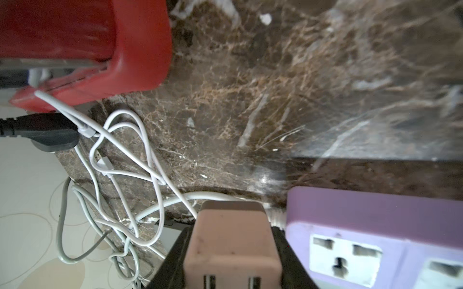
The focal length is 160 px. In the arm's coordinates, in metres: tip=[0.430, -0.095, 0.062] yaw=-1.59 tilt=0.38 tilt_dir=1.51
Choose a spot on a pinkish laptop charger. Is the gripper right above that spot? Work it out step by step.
Pinkish laptop charger: pixel (232, 245)
Going straight down, the gripper lands at: (251, 183)
Gap right in the image: about 0.008 m, after correcting for the viewing angle (in raw pixels, the point is left of the landing spot)
Gap up in the image: about 0.019 m, after correcting for the viewing angle (in raw pixels, the point is below the landing spot)
Image right, in the arm's axes = (cos(yaw), sin(yaw)) = (cos(-1.59), sin(-1.59)) = (-0.019, -1.000)
Image up, in the arm's axes = (-sin(yaw), cos(yaw)) = (1.000, -0.019)
Move = gap right * image right + gap up * image up = 0.008 * (-0.019, -1.000) + 0.019 * (1.000, -0.019) = (0.019, -0.008) m
New position = tip + move = (0.430, -0.095) + (0.019, -0.008) = (0.449, -0.103) m
Distance to move = sqrt(0.019^2 + (-0.008)^2) = 0.021 m
Lined up (within 0.02 m)? 0.021 >= 0.02, so no
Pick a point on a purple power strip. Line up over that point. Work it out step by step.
Purple power strip: pixel (375, 212)
Going straight down, the gripper lands at: (251, 183)
Gap right in the image: about 0.074 m
Gap up in the image: about 0.018 m, after correcting for the viewing angle (in raw pixels, the point is below the landing spot)
Image right, in the arm's axes = (cos(yaw), sin(yaw)) = (cos(-1.59), sin(-1.59)) = (-0.019, -1.000)
Image up, in the arm's axes = (-sin(yaw), cos(yaw)) = (1.000, -0.019)
Move = gap right * image right + gap up * image up = 0.074 * (-0.019, -1.000) + 0.018 * (1.000, -0.019) = (0.017, -0.074) m
New position = tip + move = (0.430, -0.095) + (0.017, -0.074) = (0.447, -0.169) m
Distance to move = sqrt(0.017^2 + (-0.074)^2) = 0.076 m
Already lined up (within 0.02 m)? 0.076 >= 0.02, so no
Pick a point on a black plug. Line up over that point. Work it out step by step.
Black plug: pixel (50, 133)
Going straight down, the gripper lands at: (251, 183)
Gap right in the image: about -0.192 m
Gap up in the image: about 0.029 m
Image right, in the arm's axes = (cos(yaw), sin(yaw)) = (cos(-1.59), sin(-1.59)) = (-0.019, -1.000)
Image up, in the arm's axes = (-sin(yaw), cos(yaw)) = (1.000, -0.019)
Move = gap right * image right + gap up * image up = -0.192 * (-0.019, -1.000) + 0.029 * (1.000, -0.019) = (0.033, 0.191) m
New position = tip + move = (0.430, -0.095) + (0.033, 0.191) = (0.463, 0.096) m
Distance to move = sqrt(0.033^2 + 0.191^2) = 0.194 m
Already lined up (within 0.02 m)? 0.194 >= 0.02, so no
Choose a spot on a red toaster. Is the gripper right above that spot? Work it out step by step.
Red toaster: pixel (100, 37)
Going straight down, the gripper lands at: (251, 183)
Gap right in the image: about -0.063 m
Gap up in the image: about 0.097 m
Image right, in the arm's axes = (cos(yaw), sin(yaw)) = (cos(-1.59), sin(-1.59)) = (-0.019, -1.000)
Image up, in the arm's axes = (-sin(yaw), cos(yaw)) = (1.000, -0.019)
Move = gap right * image right + gap up * image up = -0.063 * (-0.019, -1.000) + 0.097 * (1.000, -0.019) = (0.098, 0.061) m
New position = tip + move = (0.430, -0.095) + (0.098, 0.061) = (0.528, -0.034) m
Distance to move = sqrt(0.098^2 + 0.061^2) = 0.115 m
Lined up (within 0.02 m)? 0.115 >= 0.02, so no
